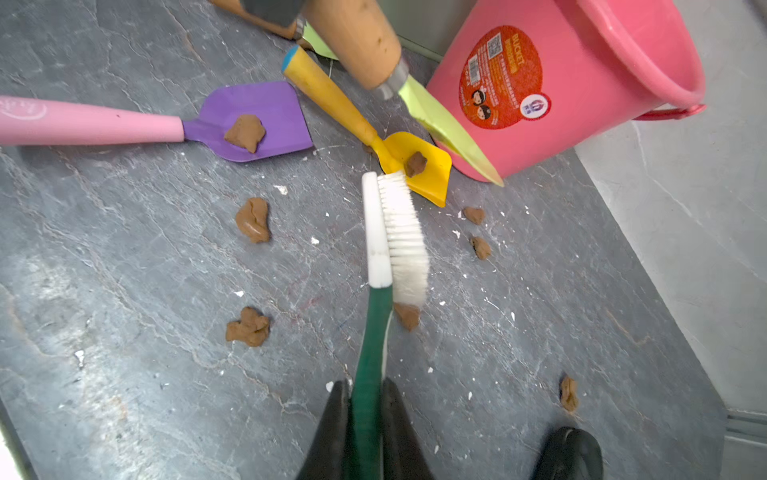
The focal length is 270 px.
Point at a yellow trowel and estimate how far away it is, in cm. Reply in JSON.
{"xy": [395, 149], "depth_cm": 29.7}
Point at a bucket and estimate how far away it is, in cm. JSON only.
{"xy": [549, 71], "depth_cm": 21.4}
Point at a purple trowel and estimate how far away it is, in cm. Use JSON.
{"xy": [121, 127], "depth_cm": 17.7}
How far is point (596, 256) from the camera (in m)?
0.426
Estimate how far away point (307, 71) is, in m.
0.225
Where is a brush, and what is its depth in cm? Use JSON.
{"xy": [398, 257], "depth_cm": 11.8}
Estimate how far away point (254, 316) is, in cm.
19.4
